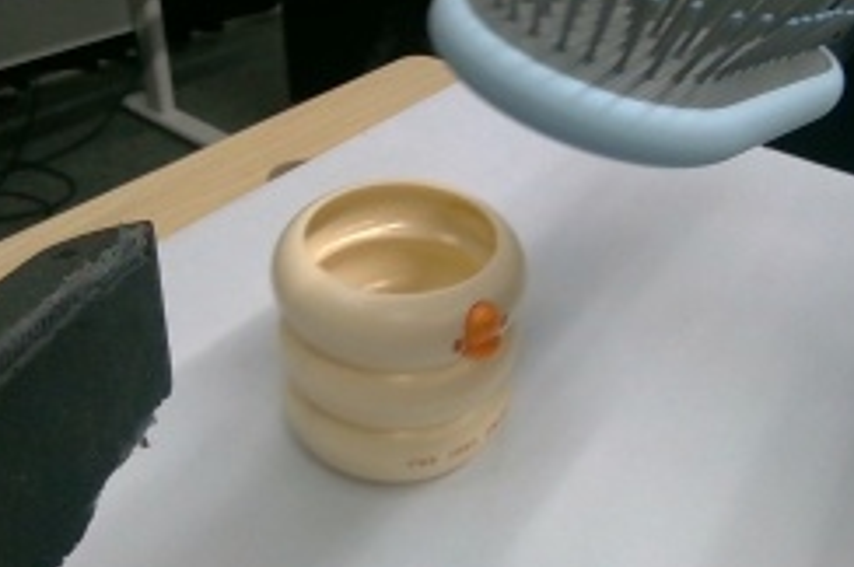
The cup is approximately 95 mm in width.
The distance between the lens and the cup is 272 mm.
